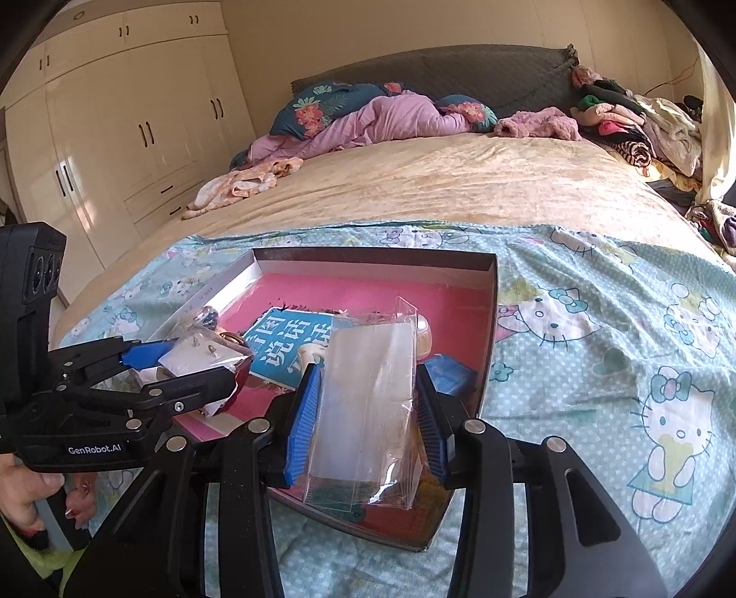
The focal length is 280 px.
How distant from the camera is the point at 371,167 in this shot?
0.785m

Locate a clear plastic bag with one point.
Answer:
[368,405]

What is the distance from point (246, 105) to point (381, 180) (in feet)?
8.778

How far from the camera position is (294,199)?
648mm

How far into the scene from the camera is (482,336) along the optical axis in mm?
202

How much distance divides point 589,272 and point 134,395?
1.235 ft

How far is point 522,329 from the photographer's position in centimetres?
19.8

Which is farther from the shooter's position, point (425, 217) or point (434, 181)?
point (434, 181)

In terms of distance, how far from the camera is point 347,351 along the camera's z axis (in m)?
0.121

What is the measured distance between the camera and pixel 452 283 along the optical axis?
0.832 feet

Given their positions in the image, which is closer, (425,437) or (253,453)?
(253,453)

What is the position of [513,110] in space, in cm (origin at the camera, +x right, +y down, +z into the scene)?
(91.8, -118.7, 126.8)

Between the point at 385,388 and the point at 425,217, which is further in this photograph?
the point at 425,217

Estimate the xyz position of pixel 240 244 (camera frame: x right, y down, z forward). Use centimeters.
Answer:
(-23.0, -10.6, 48.0)

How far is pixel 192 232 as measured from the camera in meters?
0.712

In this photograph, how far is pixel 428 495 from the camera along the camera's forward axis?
0.120 meters

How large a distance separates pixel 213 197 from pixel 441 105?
115.4 centimetres

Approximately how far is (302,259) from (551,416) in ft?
0.960
